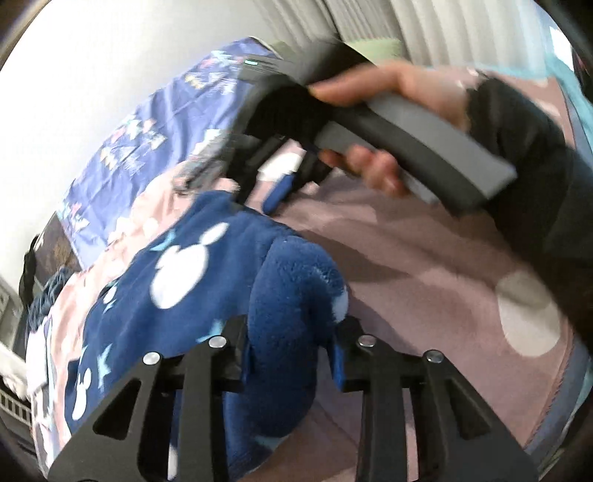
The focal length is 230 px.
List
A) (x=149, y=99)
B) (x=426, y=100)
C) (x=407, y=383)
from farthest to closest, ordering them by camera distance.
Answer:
(x=149, y=99)
(x=426, y=100)
(x=407, y=383)

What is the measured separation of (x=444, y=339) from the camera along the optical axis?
10.0 centimetres

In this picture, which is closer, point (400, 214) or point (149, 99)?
point (400, 214)

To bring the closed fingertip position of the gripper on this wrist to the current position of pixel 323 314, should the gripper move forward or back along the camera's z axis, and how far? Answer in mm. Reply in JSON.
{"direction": "back", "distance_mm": 42}

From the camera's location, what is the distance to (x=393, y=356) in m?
0.066

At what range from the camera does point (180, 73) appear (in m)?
0.863

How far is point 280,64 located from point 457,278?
0.639 feet

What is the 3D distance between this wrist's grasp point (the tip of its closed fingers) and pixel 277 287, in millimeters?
49

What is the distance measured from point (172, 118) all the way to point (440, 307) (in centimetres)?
121.5

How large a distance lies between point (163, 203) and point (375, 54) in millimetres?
995

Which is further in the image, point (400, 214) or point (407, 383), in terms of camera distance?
point (400, 214)

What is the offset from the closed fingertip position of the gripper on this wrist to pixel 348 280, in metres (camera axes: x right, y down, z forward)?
(0.039, -0.007, 0.024)

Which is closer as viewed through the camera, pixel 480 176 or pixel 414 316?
pixel 480 176

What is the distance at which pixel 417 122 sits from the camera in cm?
9.8

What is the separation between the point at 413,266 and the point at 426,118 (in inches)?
3.77

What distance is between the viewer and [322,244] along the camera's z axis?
0.186 metres

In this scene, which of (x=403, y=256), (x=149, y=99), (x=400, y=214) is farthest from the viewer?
(x=149, y=99)

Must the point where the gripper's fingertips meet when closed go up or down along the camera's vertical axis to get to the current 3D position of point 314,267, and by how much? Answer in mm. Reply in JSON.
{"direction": "up", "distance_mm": 24}

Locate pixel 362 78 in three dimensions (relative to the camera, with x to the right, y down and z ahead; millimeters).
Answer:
(41, -96, 105)

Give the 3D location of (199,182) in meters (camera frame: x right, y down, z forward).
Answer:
(-0.170, -0.105, 0.382)

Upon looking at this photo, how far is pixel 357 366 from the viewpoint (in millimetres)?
69

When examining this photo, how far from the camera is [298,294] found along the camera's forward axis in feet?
0.275

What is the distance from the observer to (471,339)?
0.298ft

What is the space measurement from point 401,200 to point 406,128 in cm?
8.6

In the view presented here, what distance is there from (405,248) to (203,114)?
112.9 cm

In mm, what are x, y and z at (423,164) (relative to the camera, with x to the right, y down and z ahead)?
(69, -40, 101)

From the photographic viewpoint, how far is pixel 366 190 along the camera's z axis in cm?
20.6
